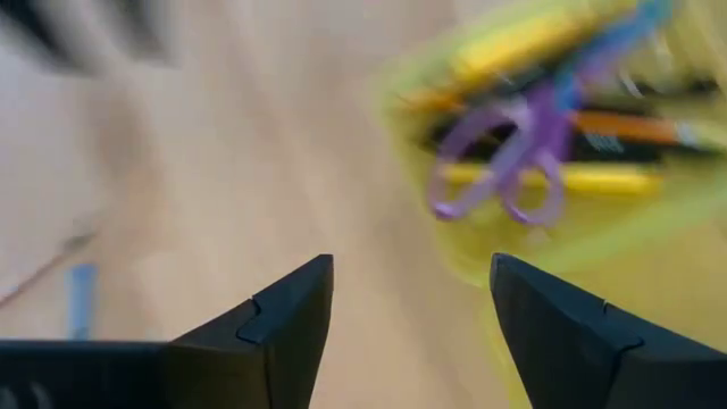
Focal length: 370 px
distance from camera to the point at [478, 336] - 24 cm
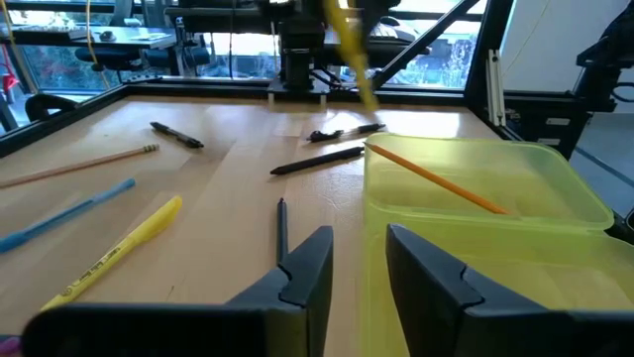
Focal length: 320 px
distance from camera to the point at [94, 202] - 34 cm
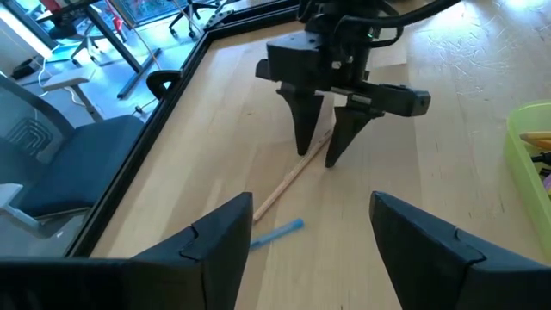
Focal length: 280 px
distance from camera to the point at [331, 120] - 36 cm
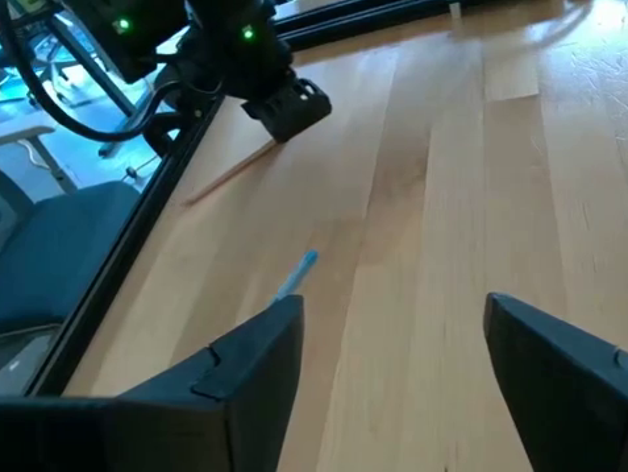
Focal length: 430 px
distance from camera to the point at [182, 439] - 5 cm
